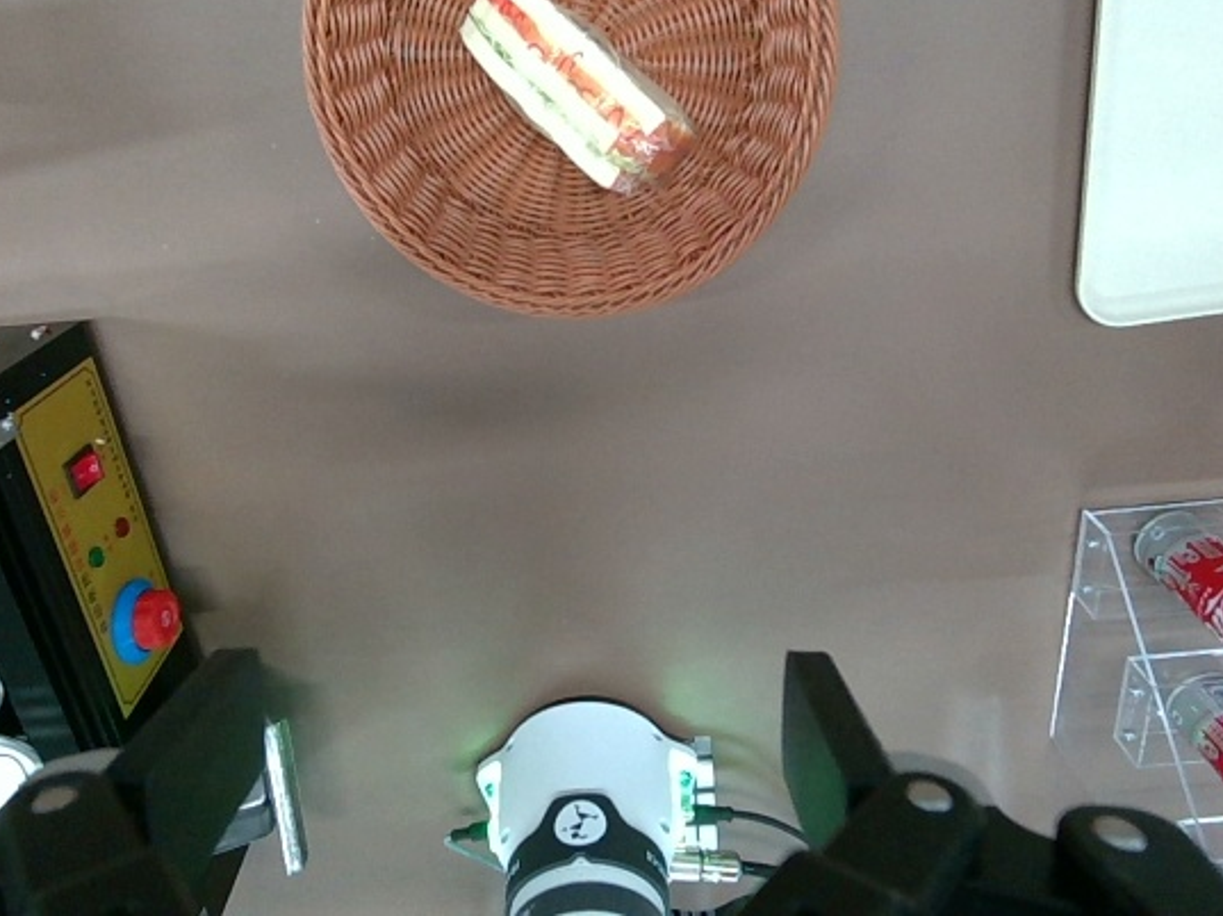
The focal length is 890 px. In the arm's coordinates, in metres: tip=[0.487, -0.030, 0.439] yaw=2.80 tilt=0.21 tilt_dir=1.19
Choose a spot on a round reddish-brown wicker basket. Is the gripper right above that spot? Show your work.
Round reddish-brown wicker basket: at (429, 208)
Going straight down, the gripper lands at: (577, 216)
Offset right in the picture: about -0.090 m
Offset up in the picture: about 0.008 m
Picture right, in the arm's axes = (cos(yaw), sin(yaw)) = (cos(2.80), sin(2.80)) = (-0.942, 0.335)
Picture up, in the arm's axes = (-sin(yaw), cos(yaw)) = (-0.335, -0.942)
Move = offset right * picture right + offset up * picture up = -0.090 * (-0.942, 0.335) + 0.008 * (-0.335, -0.942) = (0.082, -0.038) m
New position = tip + move = (0.487, -0.030) + (0.082, -0.038) = (0.569, -0.068) m
Distance to move = sqrt(0.082^2 + (-0.038)^2) = 0.090 m
Lined up (within 0.02 m)? 0.090 >= 0.02, so no
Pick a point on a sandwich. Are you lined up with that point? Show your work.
Sandwich: at (570, 80)
Going straight down, the gripper lands at: (577, 216)
Offset right in the picture: about -0.001 m
Offset up in the picture: about 0.086 m
Picture right, in the arm's axes = (cos(yaw), sin(yaw)) = (cos(2.80), sin(2.80)) = (-0.942, 0.335)
Picture up, in the arm's axes = (-sin(yaw), cos(yaw)) = (-0.335, -0.942)
Move = offset right * picture right + offset up * picture up = -0.001 * (-0.942, 0.335) + 0.086 * (-0.335, -0.942) = (-0.028, -0.081) m
New position = tip + move = (0.487, -0.030) + (-0.028, -0.081) = (0.459, -0.111) m
Distance to move = sqrt((-0.028)^2 + (-0.081)^2) = 0.086 m
Lined up (within 0.02 m)? 0.086 >= 0.02, so no
